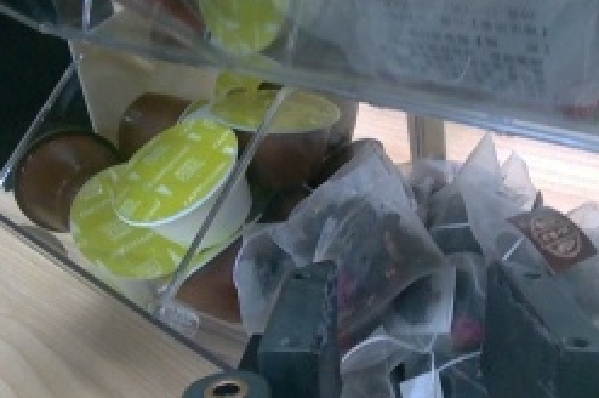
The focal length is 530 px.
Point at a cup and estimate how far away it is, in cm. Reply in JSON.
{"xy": [71, 154], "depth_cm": 24.1}
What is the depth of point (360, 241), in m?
0.166
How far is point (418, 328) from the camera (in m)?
0.147
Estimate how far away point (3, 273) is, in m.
0.328
